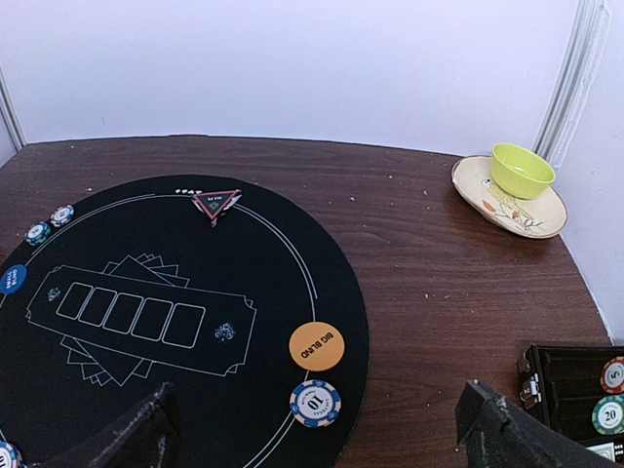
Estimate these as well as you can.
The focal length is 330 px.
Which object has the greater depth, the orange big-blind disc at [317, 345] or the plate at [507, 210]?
the plate
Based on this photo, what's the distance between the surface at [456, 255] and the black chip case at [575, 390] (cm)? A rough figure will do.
around 21 centimeters
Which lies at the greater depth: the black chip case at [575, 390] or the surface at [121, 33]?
the surface at [121, 33]
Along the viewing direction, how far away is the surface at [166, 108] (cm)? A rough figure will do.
around 54 centimeters
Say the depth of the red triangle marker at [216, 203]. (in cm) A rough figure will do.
around 41 centimeters
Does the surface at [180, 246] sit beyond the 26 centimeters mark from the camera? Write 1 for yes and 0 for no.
1
